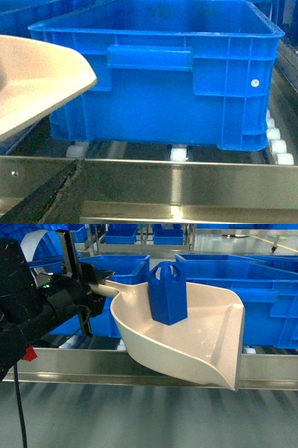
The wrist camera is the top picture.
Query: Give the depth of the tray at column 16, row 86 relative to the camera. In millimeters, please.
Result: approximately 312 millimeters
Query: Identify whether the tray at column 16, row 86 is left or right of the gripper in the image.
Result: left
